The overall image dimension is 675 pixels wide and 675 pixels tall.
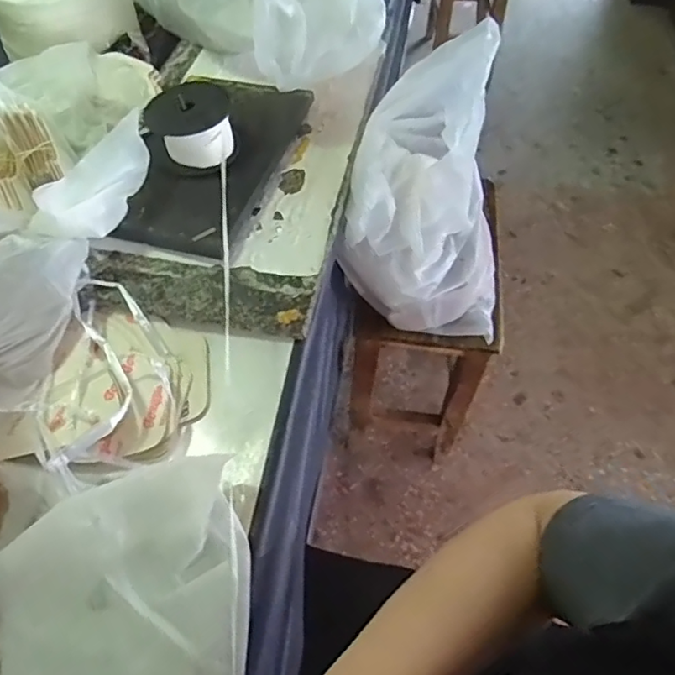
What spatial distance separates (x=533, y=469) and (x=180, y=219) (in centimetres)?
96.5

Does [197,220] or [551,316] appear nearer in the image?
[197,220]

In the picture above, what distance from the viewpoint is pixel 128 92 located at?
0.649 meters

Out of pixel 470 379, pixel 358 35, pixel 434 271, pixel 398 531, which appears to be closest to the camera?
pixel 358 35

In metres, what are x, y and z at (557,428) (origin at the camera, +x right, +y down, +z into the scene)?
(0.489, 0.196, 1.310)

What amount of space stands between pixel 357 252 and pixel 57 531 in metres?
0.452

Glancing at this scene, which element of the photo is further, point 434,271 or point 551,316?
point 551,316

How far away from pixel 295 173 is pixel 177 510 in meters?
0.384

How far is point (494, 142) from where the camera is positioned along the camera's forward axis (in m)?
1.704

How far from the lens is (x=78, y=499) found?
435 millimetres

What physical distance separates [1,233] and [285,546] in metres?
0.392

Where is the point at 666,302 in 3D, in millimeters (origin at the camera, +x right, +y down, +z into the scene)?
(877, -99, 1539)

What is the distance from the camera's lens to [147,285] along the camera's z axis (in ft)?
1.852

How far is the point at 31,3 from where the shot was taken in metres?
0.674

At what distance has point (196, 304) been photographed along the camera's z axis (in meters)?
0.553

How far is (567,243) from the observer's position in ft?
5.158

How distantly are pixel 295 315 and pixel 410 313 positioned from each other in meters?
0.288

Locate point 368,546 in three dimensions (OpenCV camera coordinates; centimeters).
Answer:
(5.9, 40.0, 116.8)

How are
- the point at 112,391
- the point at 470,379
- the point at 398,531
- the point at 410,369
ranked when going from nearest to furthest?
the point at 112,391 → the point at 470,379 → the point at 398,531 → the point at 410,369

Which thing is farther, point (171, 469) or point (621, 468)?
point (621, 468)

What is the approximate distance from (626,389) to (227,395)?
1.150m

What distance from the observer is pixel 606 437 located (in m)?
1.316

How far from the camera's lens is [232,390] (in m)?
0.532
